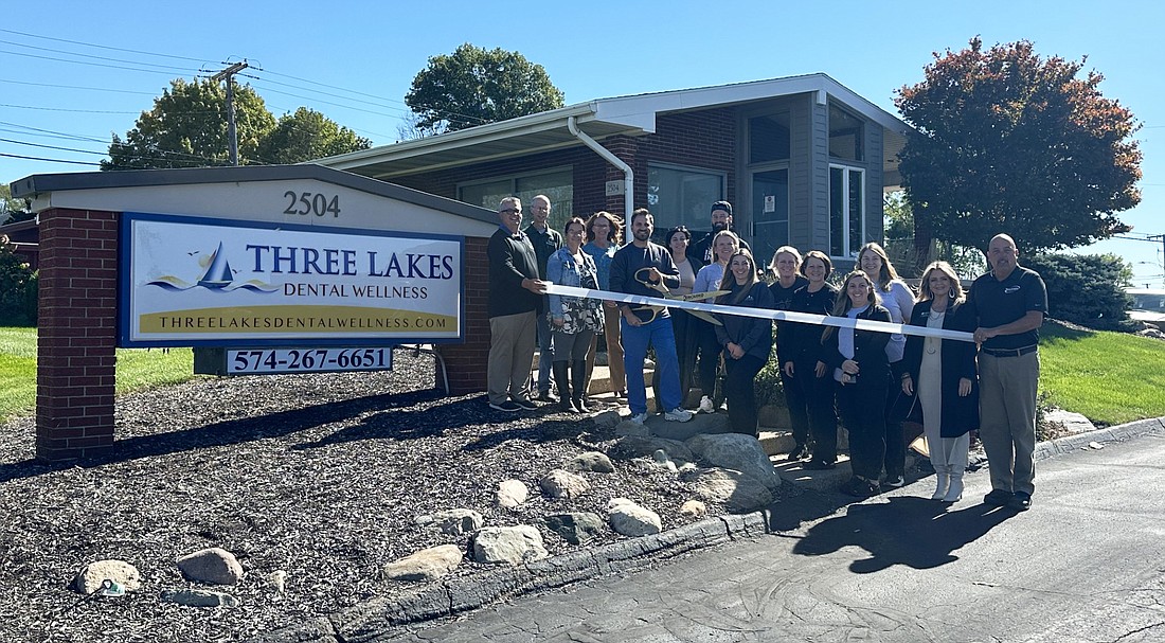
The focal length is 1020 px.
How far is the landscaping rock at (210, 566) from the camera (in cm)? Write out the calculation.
Edge pixels: (177, 567), (242, 567)
True size: about 32.0 cm
Size in the image = 242 - 177 = 65 px
Distance from the camera = focal length * true size / size in the image = 1020 * 32.0 / 65 = 502.2 cm
